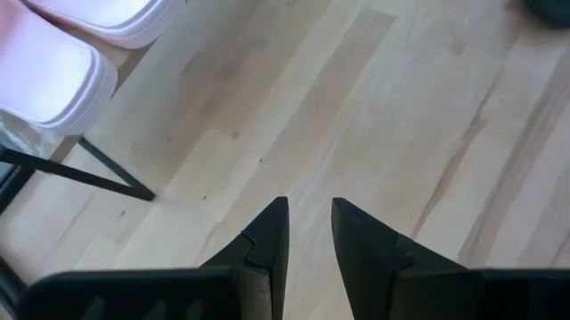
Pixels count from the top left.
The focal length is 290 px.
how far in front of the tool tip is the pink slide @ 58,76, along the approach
137mm
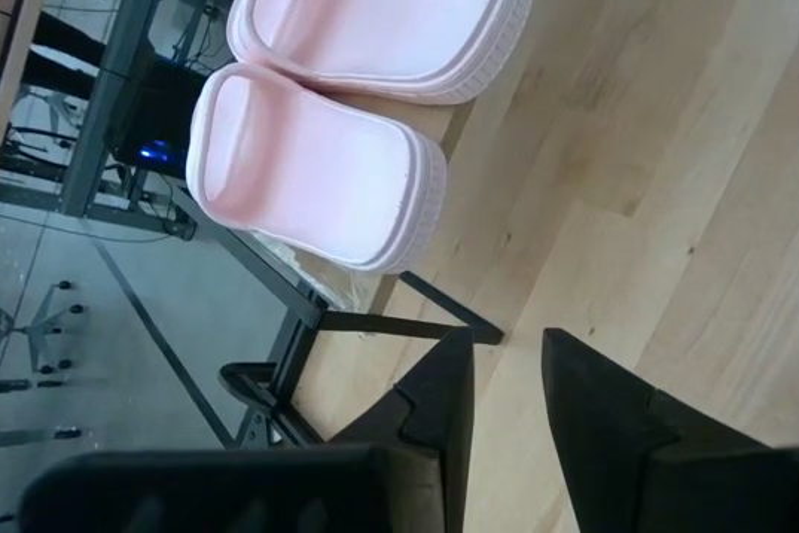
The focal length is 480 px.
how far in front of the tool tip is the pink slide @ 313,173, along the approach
172mm
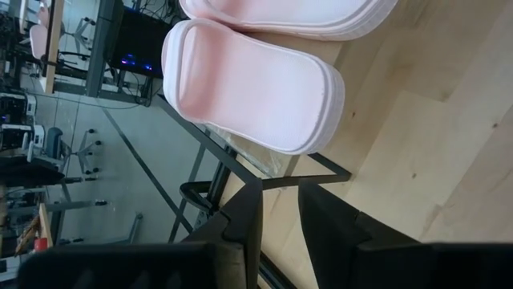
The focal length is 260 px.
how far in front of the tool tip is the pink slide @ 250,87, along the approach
129mm
